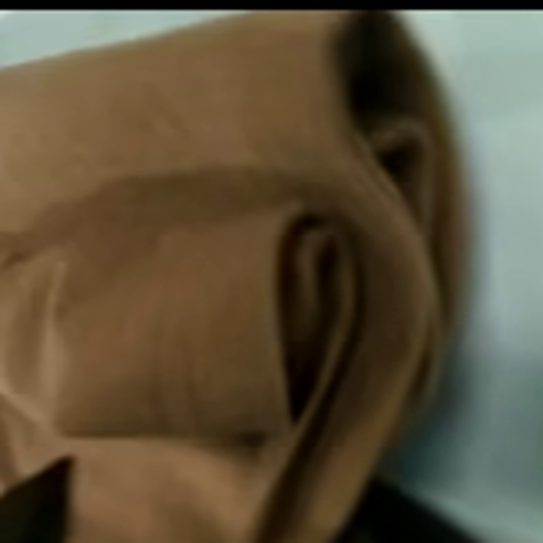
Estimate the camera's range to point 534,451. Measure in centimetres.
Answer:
14.6 cm
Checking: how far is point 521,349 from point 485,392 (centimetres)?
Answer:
1.2 cm
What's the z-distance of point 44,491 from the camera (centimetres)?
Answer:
16.0 cm
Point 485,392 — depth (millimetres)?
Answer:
141 mm
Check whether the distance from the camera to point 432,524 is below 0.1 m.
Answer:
No
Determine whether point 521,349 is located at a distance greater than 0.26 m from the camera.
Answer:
No
